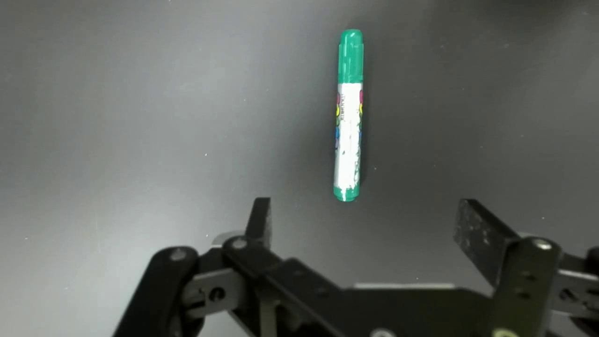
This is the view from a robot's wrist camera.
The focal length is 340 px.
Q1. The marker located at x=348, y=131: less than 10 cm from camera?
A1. no

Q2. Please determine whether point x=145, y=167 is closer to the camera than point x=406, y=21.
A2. no

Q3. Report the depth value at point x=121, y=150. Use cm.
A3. 26.3 cm

